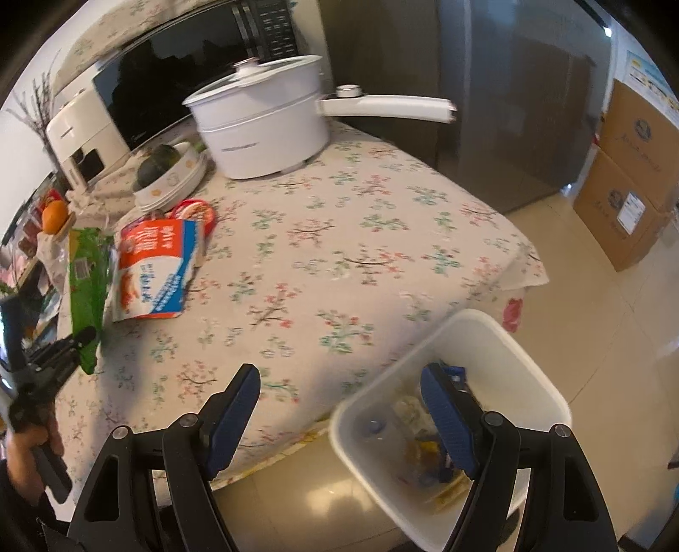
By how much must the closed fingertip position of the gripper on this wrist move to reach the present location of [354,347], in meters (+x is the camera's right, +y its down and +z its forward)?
(0.011, 0.007, 0.097)

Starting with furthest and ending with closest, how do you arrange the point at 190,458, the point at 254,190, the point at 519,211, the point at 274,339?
the point at 519,211
the point at 254,190
the point at 274,339
the point at 190,458

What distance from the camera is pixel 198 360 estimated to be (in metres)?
0.242

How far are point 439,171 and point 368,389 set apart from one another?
0.481 meters

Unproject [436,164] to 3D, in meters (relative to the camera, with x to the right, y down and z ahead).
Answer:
(0.210, -0.293, 0.492)

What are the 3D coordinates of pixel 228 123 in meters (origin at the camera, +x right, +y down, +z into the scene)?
(-0.163, -0.252, 0.289)

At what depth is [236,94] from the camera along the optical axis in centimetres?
24.9

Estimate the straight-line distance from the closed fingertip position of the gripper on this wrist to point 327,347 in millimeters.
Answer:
102

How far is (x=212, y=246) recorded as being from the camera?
0.327 m

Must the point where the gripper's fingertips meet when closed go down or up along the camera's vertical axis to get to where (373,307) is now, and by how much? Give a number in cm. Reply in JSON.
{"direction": "up", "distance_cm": 2.8}

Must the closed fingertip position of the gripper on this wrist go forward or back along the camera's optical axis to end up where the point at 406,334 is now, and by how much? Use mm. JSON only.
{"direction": "forward", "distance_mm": 97}

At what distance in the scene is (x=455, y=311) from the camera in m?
0.245

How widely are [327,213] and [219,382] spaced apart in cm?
23.6

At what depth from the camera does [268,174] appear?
0.397 m

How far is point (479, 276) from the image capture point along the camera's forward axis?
0.245 metres

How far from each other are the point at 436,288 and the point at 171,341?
300mm

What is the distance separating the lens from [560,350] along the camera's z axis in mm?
461

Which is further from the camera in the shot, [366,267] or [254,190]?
[254,190]

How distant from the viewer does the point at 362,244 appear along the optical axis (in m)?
0.287

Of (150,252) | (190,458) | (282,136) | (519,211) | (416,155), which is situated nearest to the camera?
(190,458)

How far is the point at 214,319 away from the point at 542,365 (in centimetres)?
64.9

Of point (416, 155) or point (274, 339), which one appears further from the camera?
point (416, 155)

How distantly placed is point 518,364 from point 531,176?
0.633 meters

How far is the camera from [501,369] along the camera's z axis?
282 millimetres

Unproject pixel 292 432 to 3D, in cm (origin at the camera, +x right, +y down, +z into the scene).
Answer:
(-4.5, 12.3, 21.6)

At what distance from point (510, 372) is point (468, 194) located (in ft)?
0.798

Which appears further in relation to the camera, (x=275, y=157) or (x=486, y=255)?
(x=275, y=157)
